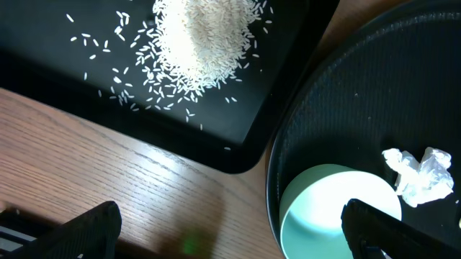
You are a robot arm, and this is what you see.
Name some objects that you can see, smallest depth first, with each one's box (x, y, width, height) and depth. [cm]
- black baking tray: [0, 0, 339, 173]; 21.0 cm
- white rice pile: [148, 0, 111, 94]; 21.5 cm
- black round tray: [267, 1, 194, 247]; 23.9 cm
- crumpled white plastic wrapper: [382, 147, 72, 60]; 25.7 cm
- light green cup: [279, 164, 122, 95]; 26.5 cm

